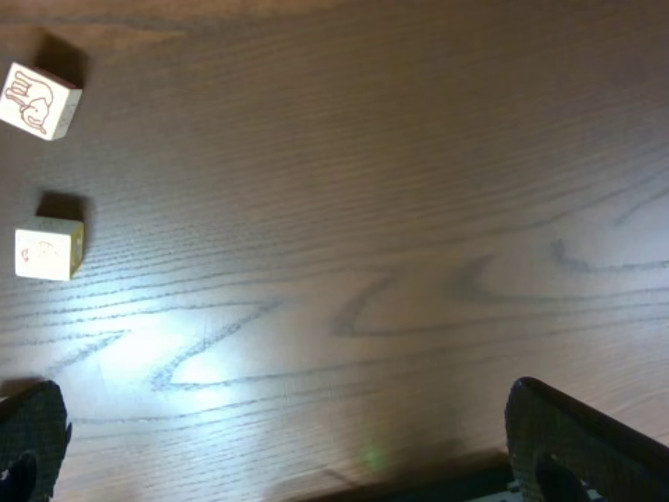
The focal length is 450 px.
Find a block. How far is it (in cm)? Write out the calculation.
Pixel: (39, 98)
Edge pixels: (26, 130), (48, 75)
Apparent size = √((48 - 26)² + (130 - 75)²) = 59 px
Physical size ≈ 3.2 cm
Distance from the camera = focal length · physical size / apparent size = 450 · 3.2 / 59 = 24.4 cm
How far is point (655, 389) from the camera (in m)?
0.404
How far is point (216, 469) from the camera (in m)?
0.365
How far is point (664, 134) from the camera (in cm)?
32.4
